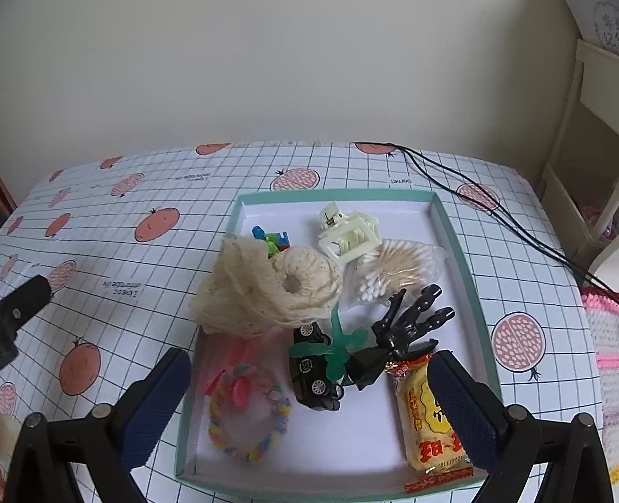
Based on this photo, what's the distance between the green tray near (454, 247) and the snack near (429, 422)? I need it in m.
0.170

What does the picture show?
A robot gripper's dark fingers reach over a shallow green-rimmed tray of small items, including string, cotton swabs, a toy car and a black toy hand, on a table with a fruit-patterned grid cloth.

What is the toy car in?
A shallow tray

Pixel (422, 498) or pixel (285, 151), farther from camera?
pixel (285, 151)

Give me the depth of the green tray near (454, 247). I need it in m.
0.256

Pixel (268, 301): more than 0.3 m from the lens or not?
No

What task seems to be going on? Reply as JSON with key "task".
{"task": "picking up or sorting small items in a tray"}

